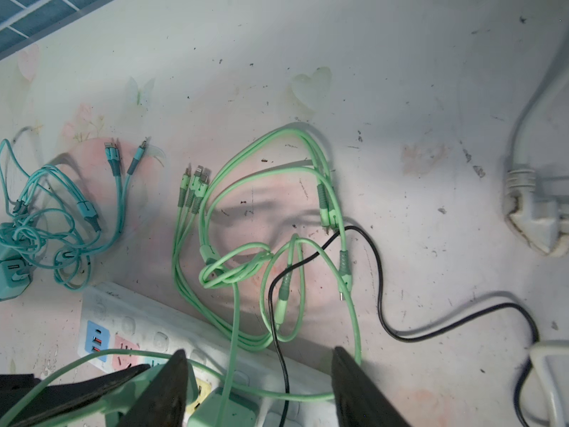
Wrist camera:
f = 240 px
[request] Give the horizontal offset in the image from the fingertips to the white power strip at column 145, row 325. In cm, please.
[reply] Left by 10.8 cm
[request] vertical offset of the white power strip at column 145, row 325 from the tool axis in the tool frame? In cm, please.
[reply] Down by 10.4 cm
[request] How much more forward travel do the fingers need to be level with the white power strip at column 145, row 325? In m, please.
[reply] 0.110 m
